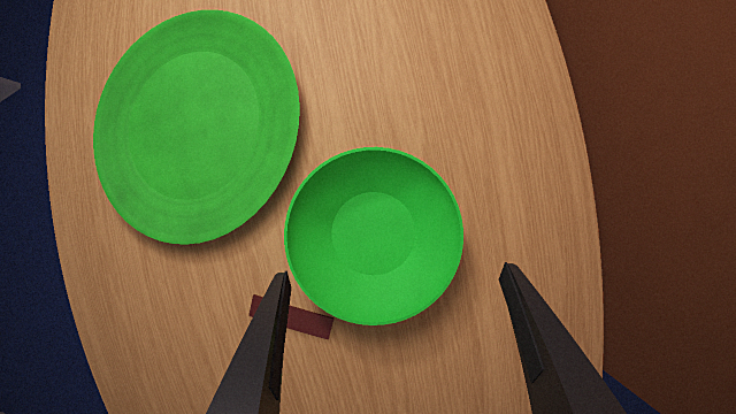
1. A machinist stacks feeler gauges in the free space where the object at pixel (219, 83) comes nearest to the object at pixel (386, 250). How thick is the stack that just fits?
1.2 inches
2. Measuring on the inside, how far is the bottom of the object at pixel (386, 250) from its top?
1.4 inches
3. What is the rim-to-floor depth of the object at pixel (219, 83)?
0.6 inches
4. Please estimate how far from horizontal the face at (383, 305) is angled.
46°
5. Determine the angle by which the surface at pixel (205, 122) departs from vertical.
90°
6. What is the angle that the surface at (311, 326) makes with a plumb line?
90°
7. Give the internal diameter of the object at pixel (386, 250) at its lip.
5.9 inches
